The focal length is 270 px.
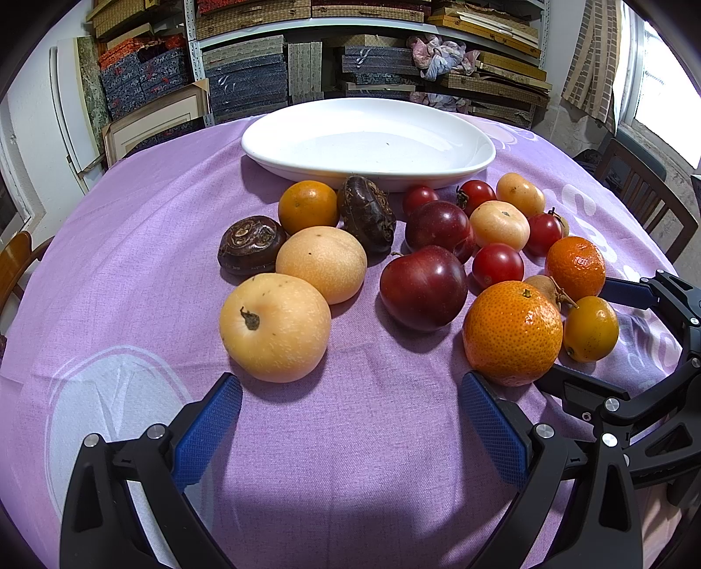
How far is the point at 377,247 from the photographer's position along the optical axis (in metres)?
0.145

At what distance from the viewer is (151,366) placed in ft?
0.367

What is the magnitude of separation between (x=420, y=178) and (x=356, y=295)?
0.090 meters

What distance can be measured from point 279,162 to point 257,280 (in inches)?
4.41

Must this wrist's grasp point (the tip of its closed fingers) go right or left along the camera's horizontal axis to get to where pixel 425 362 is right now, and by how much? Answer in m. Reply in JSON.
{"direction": "right", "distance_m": 0.033}

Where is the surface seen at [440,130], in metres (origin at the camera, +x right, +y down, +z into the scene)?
(0.109, -0.206, 0.275)

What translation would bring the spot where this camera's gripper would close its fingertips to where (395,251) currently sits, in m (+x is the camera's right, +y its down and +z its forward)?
(0.026, -0.062, 0.028)

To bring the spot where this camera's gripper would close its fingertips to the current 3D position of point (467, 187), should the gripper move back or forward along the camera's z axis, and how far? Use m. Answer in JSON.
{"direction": "forward", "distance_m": 0.041}

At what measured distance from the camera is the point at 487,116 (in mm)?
1084

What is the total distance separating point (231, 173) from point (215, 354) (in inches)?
7.57

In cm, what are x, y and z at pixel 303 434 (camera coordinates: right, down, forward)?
(-2.0, 5.6, 9.8)

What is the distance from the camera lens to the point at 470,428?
0.319 ft

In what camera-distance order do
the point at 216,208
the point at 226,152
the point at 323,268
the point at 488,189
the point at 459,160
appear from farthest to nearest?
the point at 226,152
the point at 459,160
the point at 216,208
the point at 488,189
the point at 323,268

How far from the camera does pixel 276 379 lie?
94mm

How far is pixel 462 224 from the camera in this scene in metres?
0.130

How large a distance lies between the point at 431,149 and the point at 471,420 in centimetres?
27.0

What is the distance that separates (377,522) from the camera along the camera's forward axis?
0.247 ft

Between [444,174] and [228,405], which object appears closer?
[228,405]

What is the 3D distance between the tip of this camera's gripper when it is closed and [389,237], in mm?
71

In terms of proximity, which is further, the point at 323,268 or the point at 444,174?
the point at 444,174

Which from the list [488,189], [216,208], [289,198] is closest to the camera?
[289,198]

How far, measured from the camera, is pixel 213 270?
15.2 cm

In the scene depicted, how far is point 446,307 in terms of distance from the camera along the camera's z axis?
0.348 ft

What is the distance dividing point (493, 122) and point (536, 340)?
53.7 centimetres

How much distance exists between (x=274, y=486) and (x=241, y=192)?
0.215 m

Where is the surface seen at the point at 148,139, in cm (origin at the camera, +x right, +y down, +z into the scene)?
(-103.4, -79.7, 89.3)
